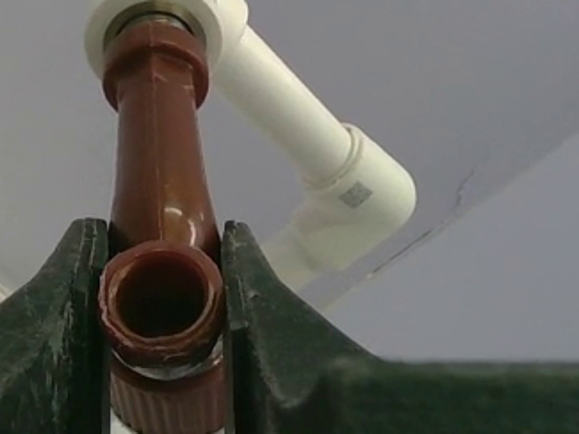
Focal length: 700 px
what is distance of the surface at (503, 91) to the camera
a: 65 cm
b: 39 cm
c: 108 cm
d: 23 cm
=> a: 65 cm
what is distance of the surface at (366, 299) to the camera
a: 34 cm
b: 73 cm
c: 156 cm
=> b: 73 cm
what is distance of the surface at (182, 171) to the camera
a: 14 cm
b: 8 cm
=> a: 14 cm
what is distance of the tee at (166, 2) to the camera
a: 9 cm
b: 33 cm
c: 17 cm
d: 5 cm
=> c: 17 cm
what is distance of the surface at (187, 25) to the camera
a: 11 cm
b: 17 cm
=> b: 17 cm
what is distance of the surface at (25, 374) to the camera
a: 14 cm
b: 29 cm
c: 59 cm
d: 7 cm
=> d: 7 cm
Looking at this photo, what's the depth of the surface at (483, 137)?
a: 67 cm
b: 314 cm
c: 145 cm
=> a: 67 cm
